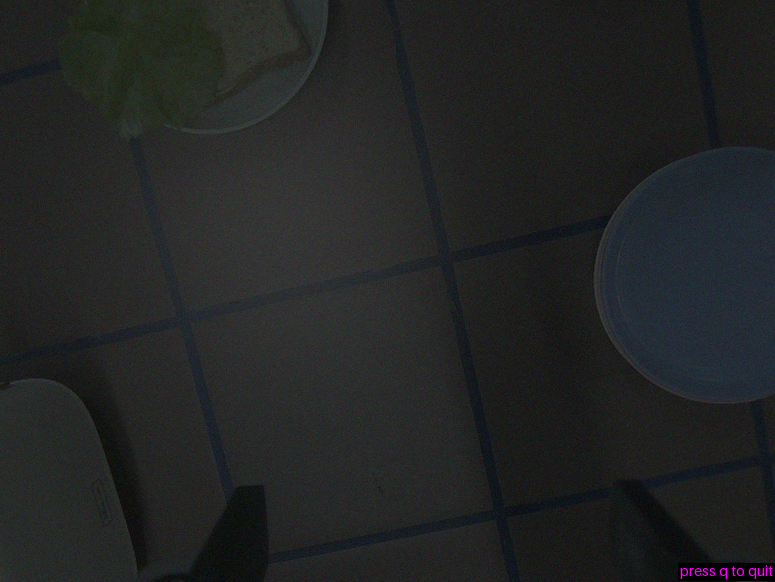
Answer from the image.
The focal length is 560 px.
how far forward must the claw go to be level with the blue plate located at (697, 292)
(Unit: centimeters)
32.9
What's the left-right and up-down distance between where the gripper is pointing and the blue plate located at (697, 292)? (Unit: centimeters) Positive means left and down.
-24.8, -2.1
